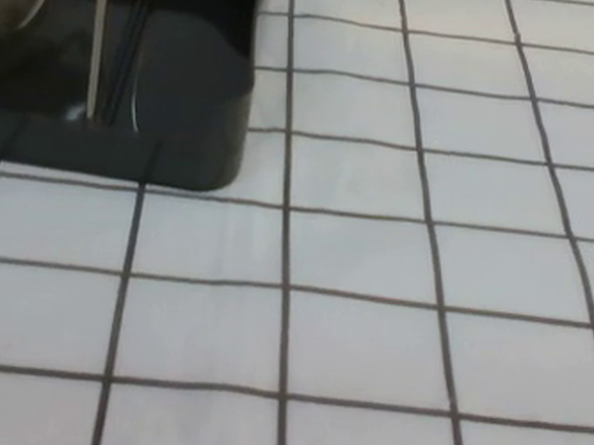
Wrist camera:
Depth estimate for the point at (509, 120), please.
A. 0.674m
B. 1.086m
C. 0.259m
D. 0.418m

D

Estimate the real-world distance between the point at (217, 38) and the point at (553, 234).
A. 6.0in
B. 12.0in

A

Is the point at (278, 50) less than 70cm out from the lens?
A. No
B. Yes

B

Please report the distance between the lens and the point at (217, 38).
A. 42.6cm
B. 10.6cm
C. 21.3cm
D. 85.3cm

A

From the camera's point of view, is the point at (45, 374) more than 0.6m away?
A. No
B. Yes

A

